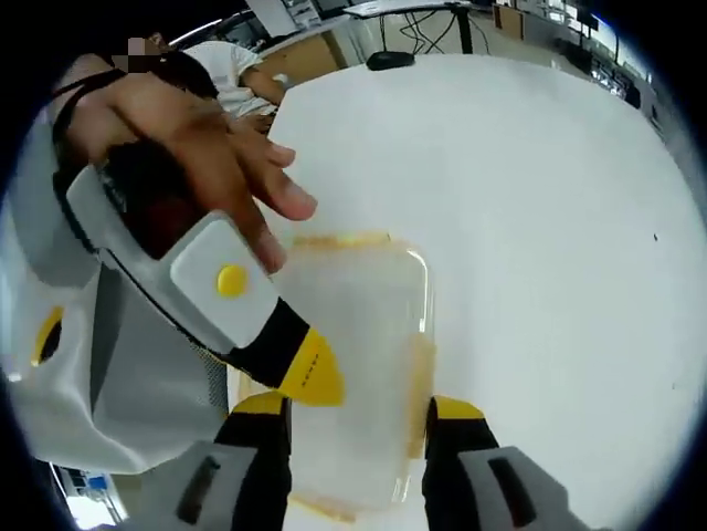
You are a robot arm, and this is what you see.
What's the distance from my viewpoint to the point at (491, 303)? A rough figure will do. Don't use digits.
Seventeen centimetres.
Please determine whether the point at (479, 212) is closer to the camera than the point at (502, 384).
No.
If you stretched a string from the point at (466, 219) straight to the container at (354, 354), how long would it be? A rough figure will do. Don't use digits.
Sixteen centimetres.
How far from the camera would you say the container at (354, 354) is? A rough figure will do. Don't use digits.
Nineteen centimetres.
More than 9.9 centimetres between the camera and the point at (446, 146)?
Yes.
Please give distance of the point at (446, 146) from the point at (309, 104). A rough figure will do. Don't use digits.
Twenty-eight centimetres.
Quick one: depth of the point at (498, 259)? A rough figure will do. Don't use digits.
Seventeen centimetres.
